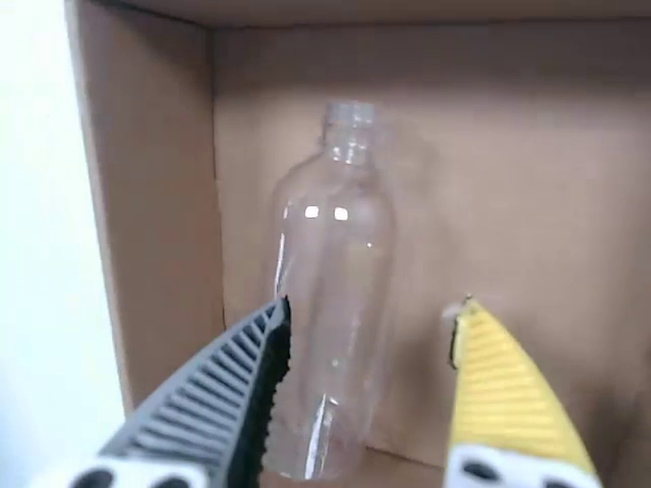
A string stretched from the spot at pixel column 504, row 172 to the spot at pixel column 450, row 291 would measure 4.5 centimetres.
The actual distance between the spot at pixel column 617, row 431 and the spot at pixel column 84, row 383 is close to 20.9 centimetres.
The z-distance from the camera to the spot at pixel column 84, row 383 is 19.9 centimetres.
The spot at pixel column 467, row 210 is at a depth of 15.4 centimetres.
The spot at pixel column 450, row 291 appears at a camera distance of 16.4 centimetres.
